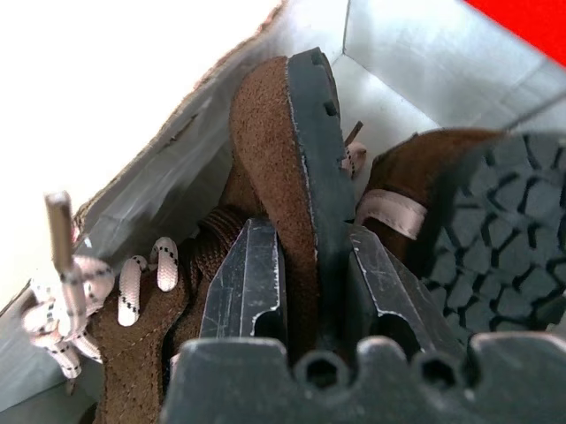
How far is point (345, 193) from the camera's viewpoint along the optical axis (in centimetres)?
8.4

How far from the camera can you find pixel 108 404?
0.095 metres

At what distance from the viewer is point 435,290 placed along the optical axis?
0.103m

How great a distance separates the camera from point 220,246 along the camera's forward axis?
10.7 centimetres

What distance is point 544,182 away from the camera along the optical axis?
0.102 metres

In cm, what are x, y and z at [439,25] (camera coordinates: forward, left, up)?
(13.2, -6.1, 7.1)

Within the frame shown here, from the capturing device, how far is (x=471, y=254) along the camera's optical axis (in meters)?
0.102

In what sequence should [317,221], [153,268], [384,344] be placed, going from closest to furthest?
[384,344] < [317,221] < [153,268]

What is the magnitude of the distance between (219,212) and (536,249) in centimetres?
9.6

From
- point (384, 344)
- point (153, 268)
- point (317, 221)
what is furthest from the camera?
point (153, 268)

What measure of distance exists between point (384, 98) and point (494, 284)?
124mm

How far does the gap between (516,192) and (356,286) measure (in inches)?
2.56

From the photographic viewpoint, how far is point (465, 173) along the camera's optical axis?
0.105 m

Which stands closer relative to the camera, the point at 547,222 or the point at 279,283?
the point at 279,283

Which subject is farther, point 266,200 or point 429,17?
point 429,17

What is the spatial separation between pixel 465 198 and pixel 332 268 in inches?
2.01

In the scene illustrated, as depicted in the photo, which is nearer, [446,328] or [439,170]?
[446,328]

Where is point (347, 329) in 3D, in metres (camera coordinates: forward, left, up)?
(0.080, -0.016, -0.027)

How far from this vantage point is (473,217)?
102 millimetres

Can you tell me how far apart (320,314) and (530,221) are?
0.070 m

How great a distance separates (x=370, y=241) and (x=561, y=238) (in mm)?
62

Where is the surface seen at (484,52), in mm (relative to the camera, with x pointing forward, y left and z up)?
(125, -75, 58)

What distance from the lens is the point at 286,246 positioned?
0.270 ft
